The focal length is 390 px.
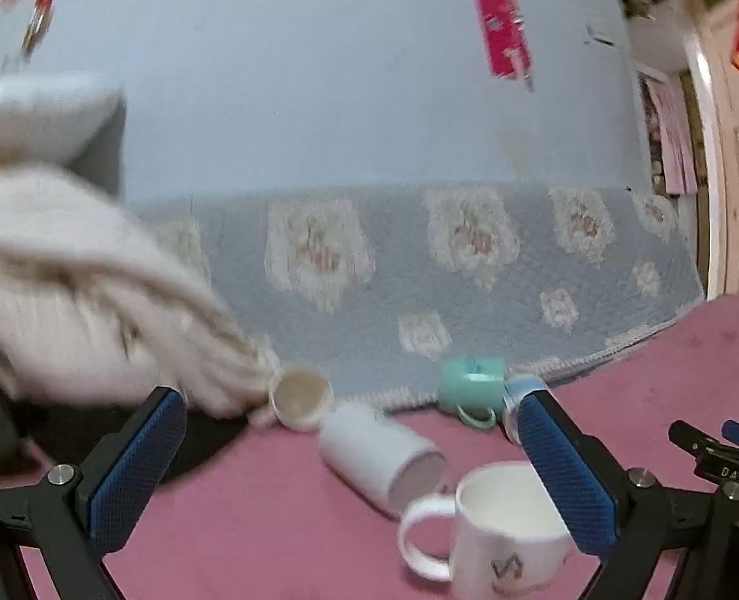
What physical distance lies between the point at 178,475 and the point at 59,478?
35.5 cm

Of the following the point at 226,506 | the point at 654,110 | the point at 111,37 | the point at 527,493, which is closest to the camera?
the point at 527,493

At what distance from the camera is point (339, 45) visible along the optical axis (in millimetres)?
718

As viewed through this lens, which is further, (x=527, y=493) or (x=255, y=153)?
(x=255, y=153)

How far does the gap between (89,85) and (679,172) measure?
145.66 inches

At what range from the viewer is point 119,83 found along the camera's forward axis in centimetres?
63.4

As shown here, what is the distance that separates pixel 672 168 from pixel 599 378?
2.991 meters

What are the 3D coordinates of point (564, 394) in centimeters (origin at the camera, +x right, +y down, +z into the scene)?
(31.6, 15.6, 56.9)

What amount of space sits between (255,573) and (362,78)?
846mm

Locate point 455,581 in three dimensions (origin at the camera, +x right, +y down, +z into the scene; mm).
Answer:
(54, 169, 188)

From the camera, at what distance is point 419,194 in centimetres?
71.6

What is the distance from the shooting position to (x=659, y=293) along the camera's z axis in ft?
2.517

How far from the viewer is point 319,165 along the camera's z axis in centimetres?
75.2

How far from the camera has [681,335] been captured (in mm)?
663

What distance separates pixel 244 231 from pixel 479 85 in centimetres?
61.9

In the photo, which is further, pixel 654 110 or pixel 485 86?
pixel 654 110

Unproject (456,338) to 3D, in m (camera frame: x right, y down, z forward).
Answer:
(0.154, 0.069, 0.684)

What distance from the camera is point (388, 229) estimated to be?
27.57 inches

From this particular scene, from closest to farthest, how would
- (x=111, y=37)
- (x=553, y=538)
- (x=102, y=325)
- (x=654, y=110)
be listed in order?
1. (x=553, y=538)
2. (x=102, y=325)
3. (x=111, y=37)
4. (x=654, y=110)

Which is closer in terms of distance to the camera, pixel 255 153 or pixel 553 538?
pixel 553 538

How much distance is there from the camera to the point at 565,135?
84.3cm

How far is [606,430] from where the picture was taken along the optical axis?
1.410 feet

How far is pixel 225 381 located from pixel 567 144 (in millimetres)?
924
